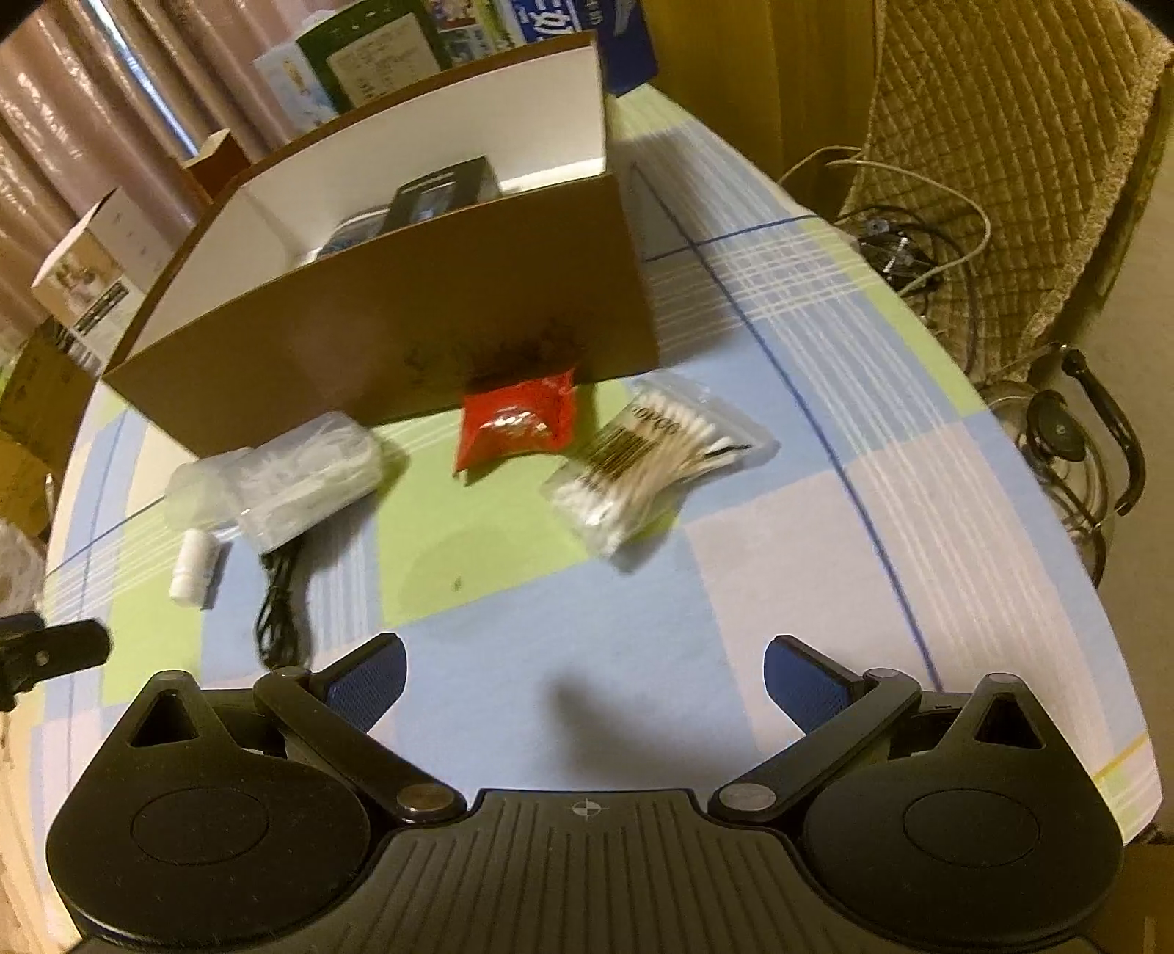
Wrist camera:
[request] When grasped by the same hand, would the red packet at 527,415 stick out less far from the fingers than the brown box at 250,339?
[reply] yes
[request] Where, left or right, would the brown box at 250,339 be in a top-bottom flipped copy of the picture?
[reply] left
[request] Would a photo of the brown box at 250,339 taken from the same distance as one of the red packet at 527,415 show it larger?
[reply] yes
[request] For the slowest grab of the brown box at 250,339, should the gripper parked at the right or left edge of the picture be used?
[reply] right
